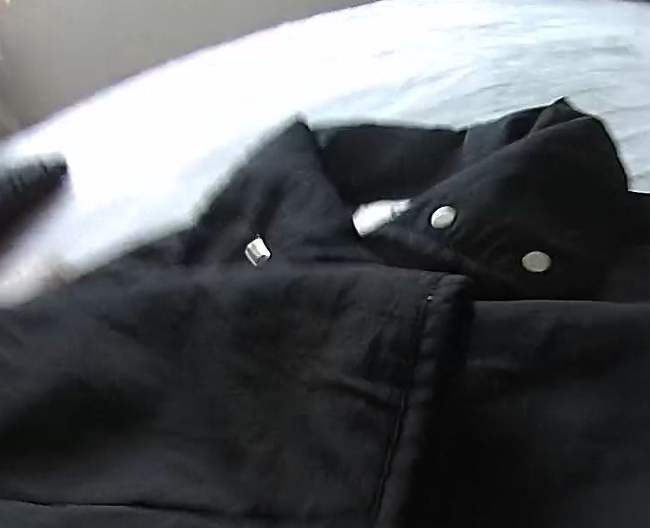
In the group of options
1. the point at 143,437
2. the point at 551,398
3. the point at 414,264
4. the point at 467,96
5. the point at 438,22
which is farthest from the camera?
the point at 438,22

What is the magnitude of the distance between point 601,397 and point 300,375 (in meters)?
0.101

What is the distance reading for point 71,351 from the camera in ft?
0.752

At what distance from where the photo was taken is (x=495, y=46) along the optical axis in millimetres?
710

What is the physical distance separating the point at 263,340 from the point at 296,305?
0.057 ft

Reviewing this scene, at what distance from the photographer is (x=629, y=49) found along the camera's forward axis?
25.29 inches

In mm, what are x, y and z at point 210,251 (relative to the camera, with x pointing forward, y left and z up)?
(304, 64, 9)

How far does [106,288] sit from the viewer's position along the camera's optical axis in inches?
10.67

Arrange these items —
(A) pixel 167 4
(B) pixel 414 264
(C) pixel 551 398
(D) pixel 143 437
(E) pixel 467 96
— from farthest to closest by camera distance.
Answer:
(A) pixel 167 4, (E) pixel 467 96, (B) pixel 414 264, (D) pixel 143 437, (C) pixel 551 398

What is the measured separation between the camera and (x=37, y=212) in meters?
0.592

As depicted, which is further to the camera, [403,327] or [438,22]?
[438,22]

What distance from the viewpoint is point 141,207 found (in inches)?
19.56

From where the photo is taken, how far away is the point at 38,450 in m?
0.198

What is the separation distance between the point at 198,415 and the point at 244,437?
0.97 inches

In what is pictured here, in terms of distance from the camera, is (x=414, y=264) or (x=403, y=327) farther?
(x=414, y=264)

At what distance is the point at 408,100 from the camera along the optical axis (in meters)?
0.558

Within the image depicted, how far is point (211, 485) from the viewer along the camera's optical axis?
0.165 m

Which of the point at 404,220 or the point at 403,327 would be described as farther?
the point at 404,220

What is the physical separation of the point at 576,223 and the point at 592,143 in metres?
0.064

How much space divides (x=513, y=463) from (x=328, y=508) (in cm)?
5.7

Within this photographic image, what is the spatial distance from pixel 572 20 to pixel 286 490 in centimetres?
94.1

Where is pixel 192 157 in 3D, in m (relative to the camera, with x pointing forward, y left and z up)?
(0.568, 0.144, 0.116)

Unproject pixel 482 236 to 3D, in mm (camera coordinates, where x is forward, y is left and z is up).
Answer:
(232, -67, 13)
